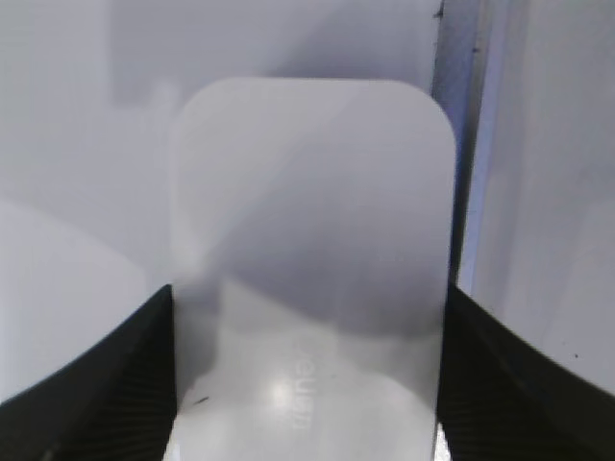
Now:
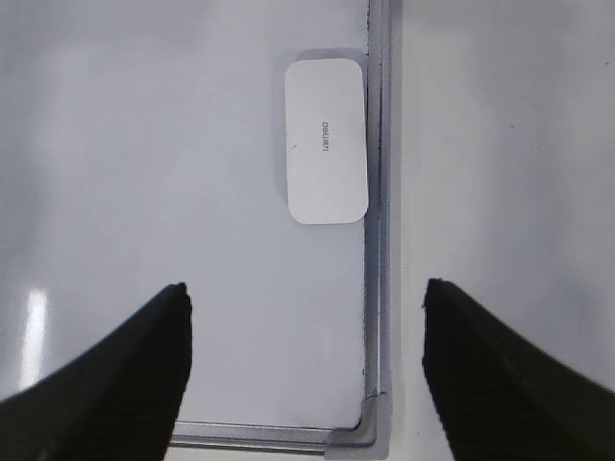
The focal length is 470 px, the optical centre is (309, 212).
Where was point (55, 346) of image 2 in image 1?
out of view
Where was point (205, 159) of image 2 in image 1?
out of view
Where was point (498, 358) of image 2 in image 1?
on the gripper
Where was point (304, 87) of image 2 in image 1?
[233, 159]
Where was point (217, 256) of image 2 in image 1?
out of view
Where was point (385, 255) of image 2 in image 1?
out of view
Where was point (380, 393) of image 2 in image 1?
out of view
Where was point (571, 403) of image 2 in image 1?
on the gripper
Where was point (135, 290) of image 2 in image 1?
out of view
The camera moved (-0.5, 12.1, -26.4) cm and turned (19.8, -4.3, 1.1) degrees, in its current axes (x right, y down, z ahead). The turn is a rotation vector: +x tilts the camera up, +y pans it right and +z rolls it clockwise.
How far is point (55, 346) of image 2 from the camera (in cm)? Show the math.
In image 1: out of view, so can't triangulate
Depth by eye ≈ 38.0 cm
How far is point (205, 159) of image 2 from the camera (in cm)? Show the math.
In image 1: out of view, so can't triangulate
Depth by eye ≈ 39.7 cm
